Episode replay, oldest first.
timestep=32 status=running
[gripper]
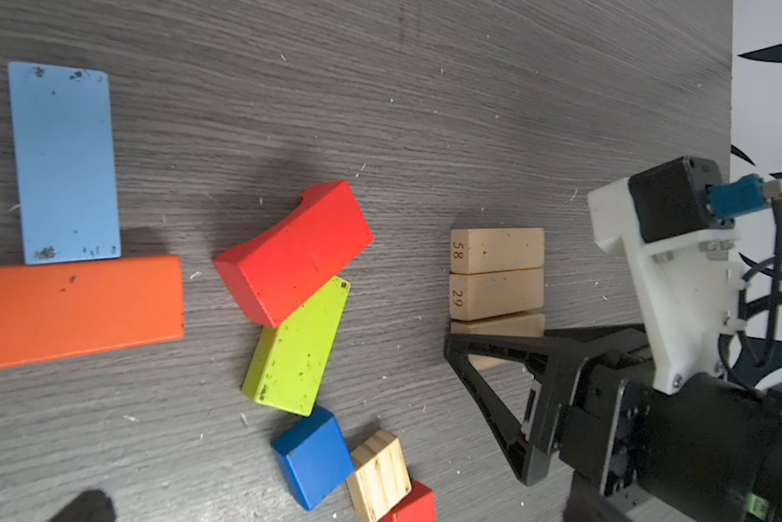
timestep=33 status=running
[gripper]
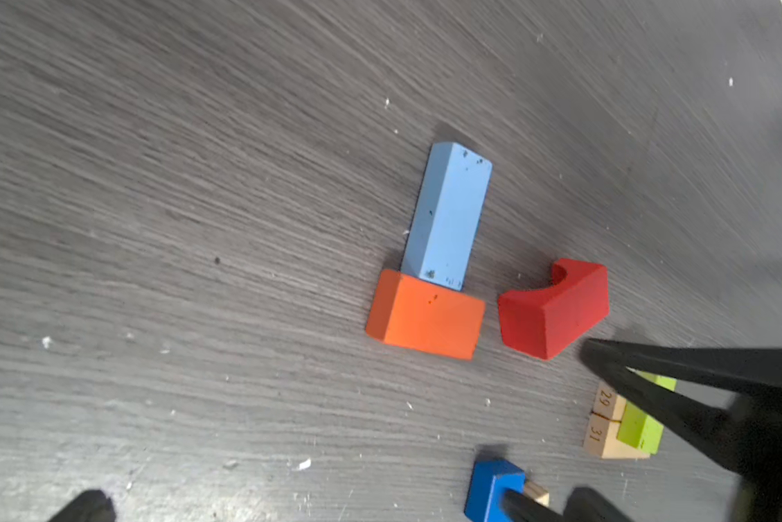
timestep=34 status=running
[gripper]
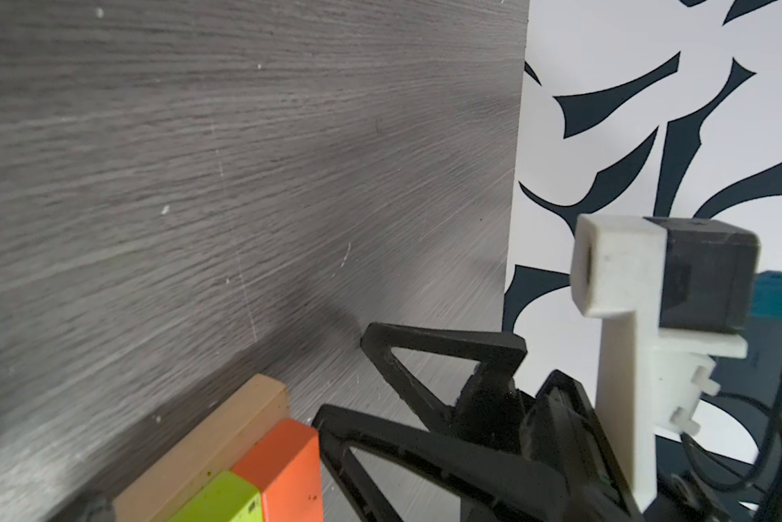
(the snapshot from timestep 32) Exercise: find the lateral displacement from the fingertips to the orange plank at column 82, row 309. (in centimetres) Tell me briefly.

I'd say 8.4 centimetres left.

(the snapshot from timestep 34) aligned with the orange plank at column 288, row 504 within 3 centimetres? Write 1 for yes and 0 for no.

0

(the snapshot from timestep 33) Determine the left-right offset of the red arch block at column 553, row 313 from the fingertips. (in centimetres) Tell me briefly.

11.8 centimetres right, approximately.

